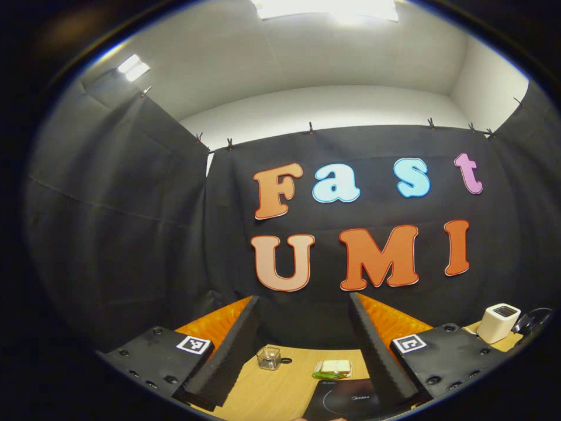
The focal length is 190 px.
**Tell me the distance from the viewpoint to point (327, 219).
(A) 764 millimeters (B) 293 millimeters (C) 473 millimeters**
A

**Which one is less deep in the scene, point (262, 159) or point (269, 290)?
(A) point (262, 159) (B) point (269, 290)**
B

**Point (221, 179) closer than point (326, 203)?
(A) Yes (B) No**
B

